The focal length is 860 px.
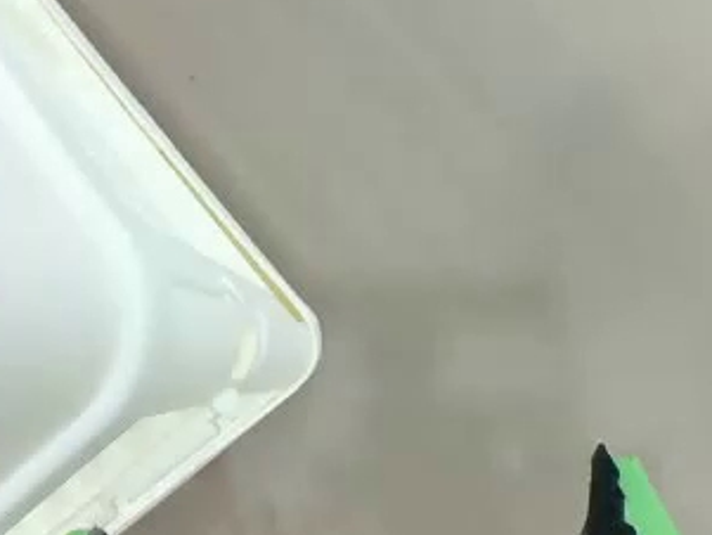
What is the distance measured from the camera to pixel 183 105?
25.6 cm

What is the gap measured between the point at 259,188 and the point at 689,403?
0.460 feet

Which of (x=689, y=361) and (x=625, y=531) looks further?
(x=689, y=361)

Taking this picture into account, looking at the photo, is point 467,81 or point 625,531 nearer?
point 625,531

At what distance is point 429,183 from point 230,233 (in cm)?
5.9

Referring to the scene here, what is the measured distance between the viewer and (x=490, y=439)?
23.6 centimetres

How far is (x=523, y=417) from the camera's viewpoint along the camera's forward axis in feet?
0.78

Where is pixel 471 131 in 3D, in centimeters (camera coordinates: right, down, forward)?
(3.4, -4.0, 24.7)

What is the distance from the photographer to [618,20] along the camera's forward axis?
0.25m

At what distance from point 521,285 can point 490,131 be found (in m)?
0.05

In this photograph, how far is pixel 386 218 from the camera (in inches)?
9.70

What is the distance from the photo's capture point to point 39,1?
0.25m

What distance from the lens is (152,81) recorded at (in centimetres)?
25.8

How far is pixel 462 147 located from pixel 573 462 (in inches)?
3.75

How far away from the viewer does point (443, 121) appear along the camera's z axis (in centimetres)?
24.8

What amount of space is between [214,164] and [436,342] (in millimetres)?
84

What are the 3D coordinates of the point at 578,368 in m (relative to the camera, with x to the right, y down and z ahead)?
(0.063, 0.028, 0.236)

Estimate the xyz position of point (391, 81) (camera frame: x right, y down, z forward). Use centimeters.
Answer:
(1.1, -5.5, 25.1)

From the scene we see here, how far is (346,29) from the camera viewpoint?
254 millimetres

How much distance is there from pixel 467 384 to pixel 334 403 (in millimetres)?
38
